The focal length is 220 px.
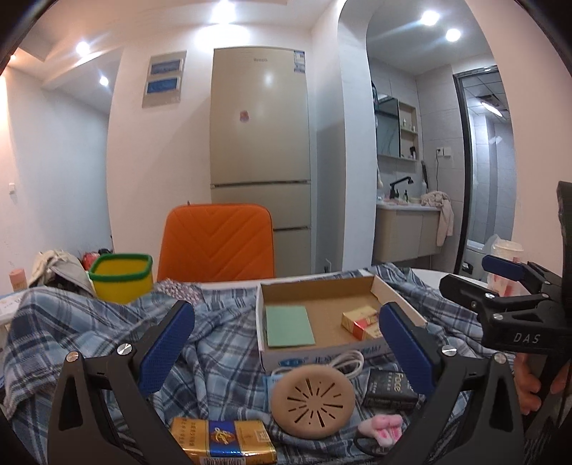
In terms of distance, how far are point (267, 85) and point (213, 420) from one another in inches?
50.24

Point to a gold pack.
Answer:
(222,442)

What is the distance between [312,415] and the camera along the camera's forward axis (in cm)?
15.6

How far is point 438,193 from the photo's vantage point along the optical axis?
1536mm

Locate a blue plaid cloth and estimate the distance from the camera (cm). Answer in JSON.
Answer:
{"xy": [215, 343], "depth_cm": 29.5}

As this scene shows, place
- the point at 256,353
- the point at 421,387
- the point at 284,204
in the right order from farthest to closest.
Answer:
the point at 284,204, the point at 256,353, the point at 421,387

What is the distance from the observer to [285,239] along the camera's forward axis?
46.19 inches

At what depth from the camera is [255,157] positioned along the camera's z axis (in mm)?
1040

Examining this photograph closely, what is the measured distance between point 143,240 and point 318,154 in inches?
59.87

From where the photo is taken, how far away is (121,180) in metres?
1.292

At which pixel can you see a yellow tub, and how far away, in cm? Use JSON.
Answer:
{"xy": [122, 279], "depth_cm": 31.2}

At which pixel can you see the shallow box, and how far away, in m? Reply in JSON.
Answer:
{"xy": [394, 296], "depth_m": 0.352}

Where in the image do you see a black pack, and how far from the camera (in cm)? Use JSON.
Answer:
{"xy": [390, 388], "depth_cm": 17.9}

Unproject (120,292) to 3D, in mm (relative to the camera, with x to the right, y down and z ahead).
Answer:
(-300, 97, 310)

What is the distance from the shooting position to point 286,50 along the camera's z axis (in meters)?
0.916

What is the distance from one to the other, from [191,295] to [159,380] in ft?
1.241

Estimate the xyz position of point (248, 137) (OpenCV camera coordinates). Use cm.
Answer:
(-17.9, -50.8, 100.7)

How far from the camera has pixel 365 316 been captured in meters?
0.320

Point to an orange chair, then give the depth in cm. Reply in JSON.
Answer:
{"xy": [216, 243], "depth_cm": 58.4}

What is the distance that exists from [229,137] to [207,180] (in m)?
0.559

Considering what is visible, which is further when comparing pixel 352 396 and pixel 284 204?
pixel 284 204

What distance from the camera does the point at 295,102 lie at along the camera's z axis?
1.016 meters

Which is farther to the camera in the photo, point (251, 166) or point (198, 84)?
point (198, 84)
